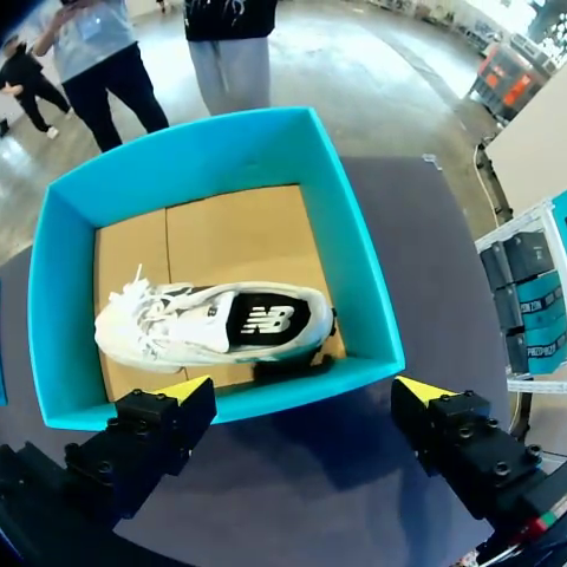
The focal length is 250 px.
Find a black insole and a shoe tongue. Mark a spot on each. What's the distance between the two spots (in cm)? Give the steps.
Black insole: at (262, 319), depth ≈ 20.5 cm
Shoe tongue: at (200, 325), depth ≈ 19.7 cm
Gap in the image plane ≈ 5.4 cm
Depth gap = 20.5 - 19.7 = 0.8 cm
Straight-line distance = sqrt(gap in the image plane^2 + depth gap^2) = sqrt(5.4^2 + 0.8^2) = 5.5 cm
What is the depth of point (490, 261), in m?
0.996
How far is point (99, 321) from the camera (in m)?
0.221
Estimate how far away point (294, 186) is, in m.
0.361
